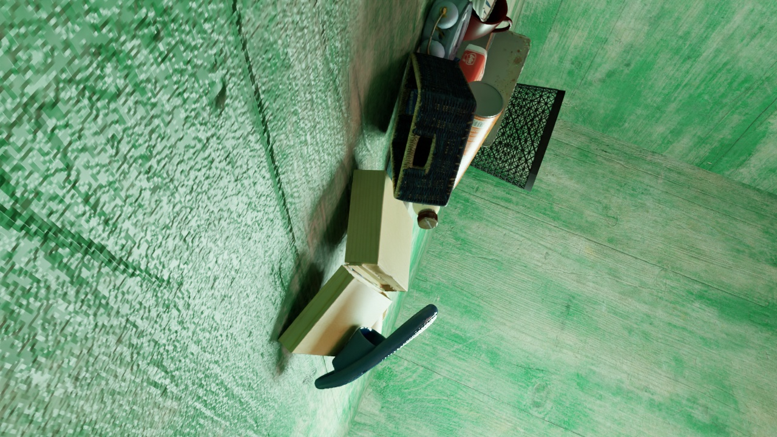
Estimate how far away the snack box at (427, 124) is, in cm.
91.3
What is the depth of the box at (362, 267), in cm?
80.1
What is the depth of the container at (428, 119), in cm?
73.0
